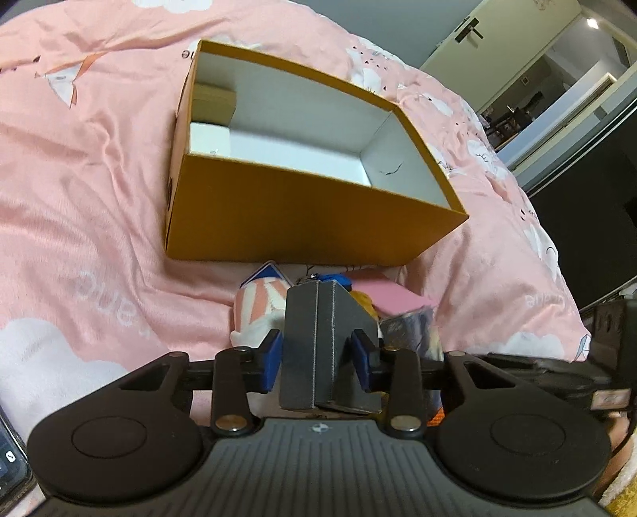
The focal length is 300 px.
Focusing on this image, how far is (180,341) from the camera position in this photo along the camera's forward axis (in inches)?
7.72

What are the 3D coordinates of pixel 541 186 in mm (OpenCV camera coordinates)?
(1583, -560, 1632)

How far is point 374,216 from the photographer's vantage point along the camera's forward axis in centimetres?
25.2

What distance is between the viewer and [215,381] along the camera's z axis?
0.252ft

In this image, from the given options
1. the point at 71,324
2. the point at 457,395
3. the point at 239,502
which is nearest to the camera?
the point at 239,502

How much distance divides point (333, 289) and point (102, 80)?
385 millimetres

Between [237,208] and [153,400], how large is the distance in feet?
0.51

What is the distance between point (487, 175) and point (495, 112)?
4.13 metres

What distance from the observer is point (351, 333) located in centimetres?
14.1

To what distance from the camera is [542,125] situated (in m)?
2.33

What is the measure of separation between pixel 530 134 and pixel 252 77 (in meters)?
3.55

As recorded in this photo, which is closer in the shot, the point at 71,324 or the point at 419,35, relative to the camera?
the point at 71,324

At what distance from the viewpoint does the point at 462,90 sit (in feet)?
6.26

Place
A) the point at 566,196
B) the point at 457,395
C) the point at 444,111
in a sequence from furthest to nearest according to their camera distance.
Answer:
the point at 566,196 → the point at 444,111 → the point at 457,395

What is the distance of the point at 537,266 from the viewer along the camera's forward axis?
0.34 m

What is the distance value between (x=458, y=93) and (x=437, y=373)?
8.441 feet

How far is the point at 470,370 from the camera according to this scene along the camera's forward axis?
0.08 meters

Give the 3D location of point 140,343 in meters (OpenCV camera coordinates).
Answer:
(-0.110, 0.048, 0.153)

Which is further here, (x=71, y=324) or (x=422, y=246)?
(x=422, y=246)

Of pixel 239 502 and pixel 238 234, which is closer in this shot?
pixel 239 502

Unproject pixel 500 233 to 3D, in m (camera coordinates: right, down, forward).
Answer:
(0.252, -0.044, 0.359)

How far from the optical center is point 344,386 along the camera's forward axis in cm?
12.8

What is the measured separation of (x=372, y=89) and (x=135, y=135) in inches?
22.33
